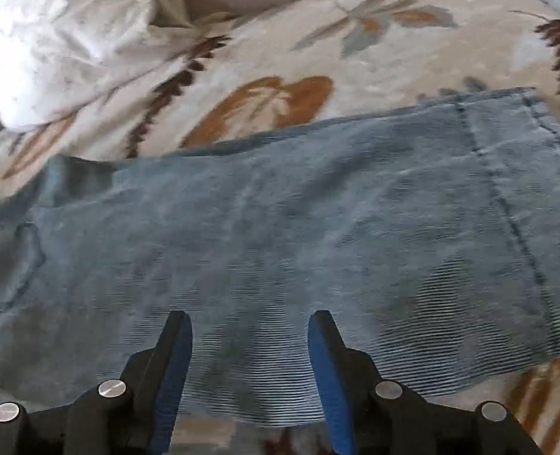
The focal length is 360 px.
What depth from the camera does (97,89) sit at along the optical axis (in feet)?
1.404

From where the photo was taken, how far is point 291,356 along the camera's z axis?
6.47 inches

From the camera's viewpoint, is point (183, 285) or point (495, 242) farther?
point (183, 285)

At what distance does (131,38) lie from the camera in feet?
1.204

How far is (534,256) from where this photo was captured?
0.139 meters

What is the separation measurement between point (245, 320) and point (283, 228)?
56 mm

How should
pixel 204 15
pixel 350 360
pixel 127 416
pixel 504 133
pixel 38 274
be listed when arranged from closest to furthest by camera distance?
pixel 127 416, pixel 350 360, pixel 504 133, pixel 38 274, pixel 204 15

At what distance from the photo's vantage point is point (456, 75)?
23.5 centimetres

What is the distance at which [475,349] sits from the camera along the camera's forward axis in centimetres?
12.5

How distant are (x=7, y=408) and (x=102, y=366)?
145mm

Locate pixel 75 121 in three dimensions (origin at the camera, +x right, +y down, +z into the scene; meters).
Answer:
(-0.279, -0.148, 0.430)

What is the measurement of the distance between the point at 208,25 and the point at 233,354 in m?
0.436

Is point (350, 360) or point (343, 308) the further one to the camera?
point (343, 308)

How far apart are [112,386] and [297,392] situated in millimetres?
102

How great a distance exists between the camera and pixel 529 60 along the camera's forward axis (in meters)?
0.220

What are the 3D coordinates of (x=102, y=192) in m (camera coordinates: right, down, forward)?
(-0.147, -0.030, 0.276)

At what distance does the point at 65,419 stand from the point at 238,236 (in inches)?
6.09

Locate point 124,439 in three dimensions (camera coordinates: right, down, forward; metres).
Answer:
(-0.032, 0.046, 0.063)

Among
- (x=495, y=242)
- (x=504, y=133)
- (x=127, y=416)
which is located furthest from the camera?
(x=504, y=133)

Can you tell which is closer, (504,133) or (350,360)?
(350,360)

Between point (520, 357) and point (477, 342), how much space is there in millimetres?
21

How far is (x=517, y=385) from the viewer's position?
0.123 metres

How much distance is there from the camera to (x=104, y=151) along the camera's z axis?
1.135 ft
